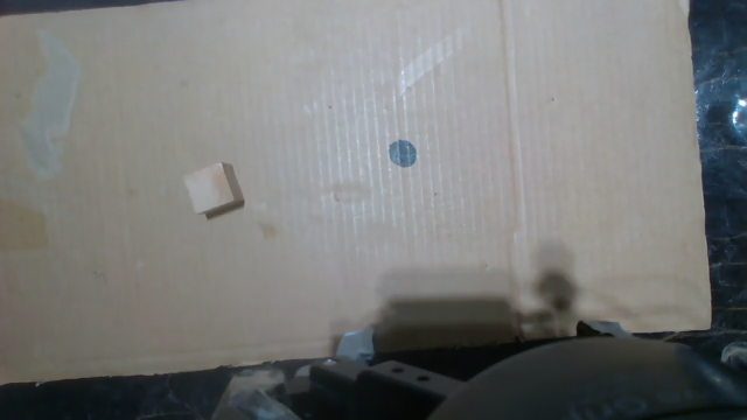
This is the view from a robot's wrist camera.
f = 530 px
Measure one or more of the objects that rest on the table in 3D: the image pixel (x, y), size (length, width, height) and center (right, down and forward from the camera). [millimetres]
wooden block: [213, 189]; [34, 32, 29]; [-119, -15, 407] mm

